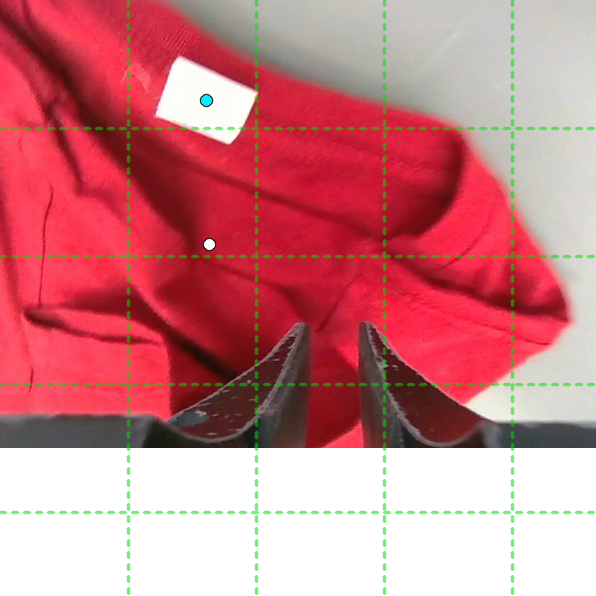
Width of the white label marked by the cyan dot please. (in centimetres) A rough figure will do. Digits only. 3
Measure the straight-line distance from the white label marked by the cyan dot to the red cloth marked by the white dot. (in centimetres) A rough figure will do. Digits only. 6
